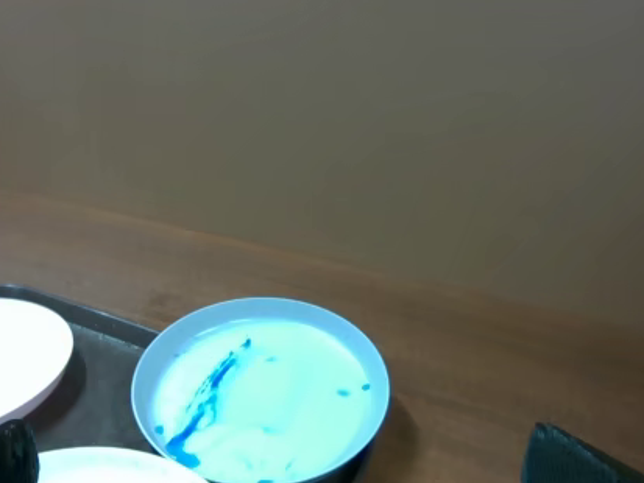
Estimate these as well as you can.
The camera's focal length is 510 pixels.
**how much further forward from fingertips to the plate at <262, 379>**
Around 0.243m

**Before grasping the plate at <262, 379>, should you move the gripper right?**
Nope

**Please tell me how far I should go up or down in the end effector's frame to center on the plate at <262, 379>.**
0.173m down

